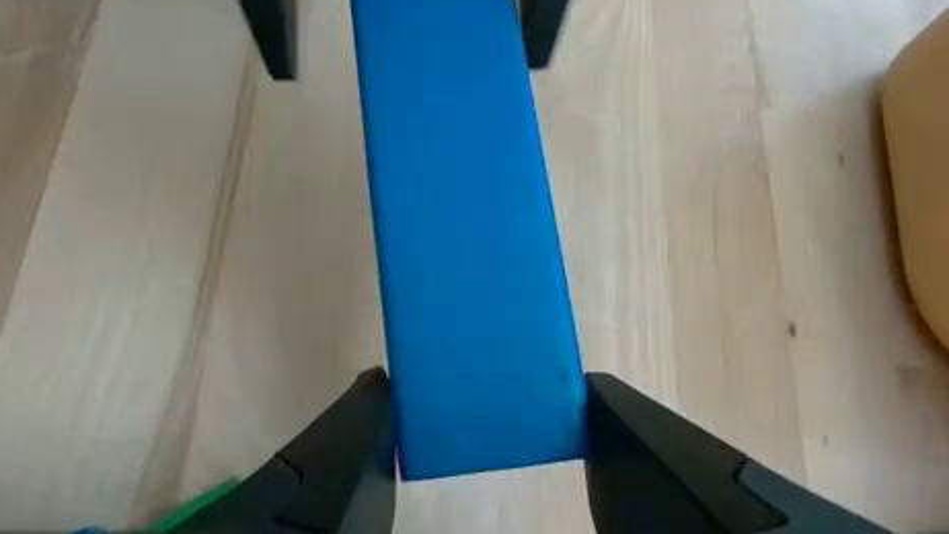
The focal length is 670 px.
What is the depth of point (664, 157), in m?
0.236
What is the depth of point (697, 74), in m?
0.255
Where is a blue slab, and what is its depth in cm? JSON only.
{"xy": [489, 391], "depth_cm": 9.8}
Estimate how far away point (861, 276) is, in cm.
24.5
